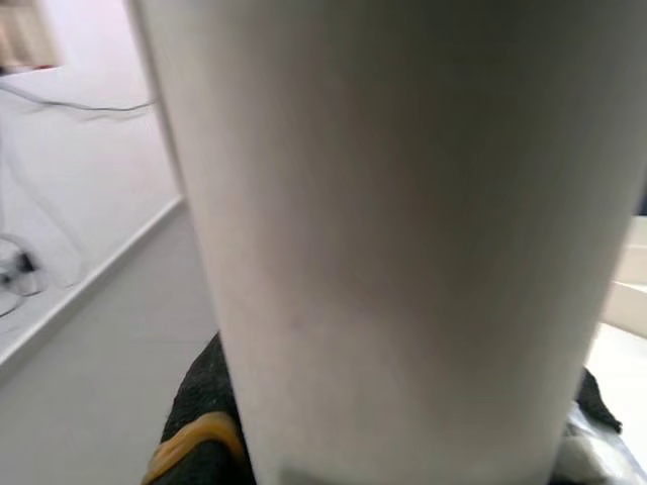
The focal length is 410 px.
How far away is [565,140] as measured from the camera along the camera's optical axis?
0.157 ft

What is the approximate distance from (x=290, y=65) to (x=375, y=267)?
0.084ft

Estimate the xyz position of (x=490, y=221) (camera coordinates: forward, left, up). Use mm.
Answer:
(49, -20, 2)

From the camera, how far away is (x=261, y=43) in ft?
0.15

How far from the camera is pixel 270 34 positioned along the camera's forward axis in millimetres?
46

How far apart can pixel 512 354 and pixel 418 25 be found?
4.3cm

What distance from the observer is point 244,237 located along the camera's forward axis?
53 mm

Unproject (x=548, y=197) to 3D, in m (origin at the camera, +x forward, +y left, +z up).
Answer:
(0.049, -0.027, 0.005)

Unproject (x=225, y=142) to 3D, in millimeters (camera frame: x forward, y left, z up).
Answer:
(50, 12, 12)

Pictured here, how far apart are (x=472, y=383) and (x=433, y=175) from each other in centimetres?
2.9

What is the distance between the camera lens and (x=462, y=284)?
5.1 centimetres

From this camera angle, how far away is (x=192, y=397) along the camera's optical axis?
0.215ft

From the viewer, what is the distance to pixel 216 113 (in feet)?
0.16

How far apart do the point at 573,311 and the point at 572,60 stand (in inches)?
1.26

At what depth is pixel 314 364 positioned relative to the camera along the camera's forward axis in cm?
5.6

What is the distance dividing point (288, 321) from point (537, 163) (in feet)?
0.12

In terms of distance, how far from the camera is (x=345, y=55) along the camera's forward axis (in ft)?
0.15
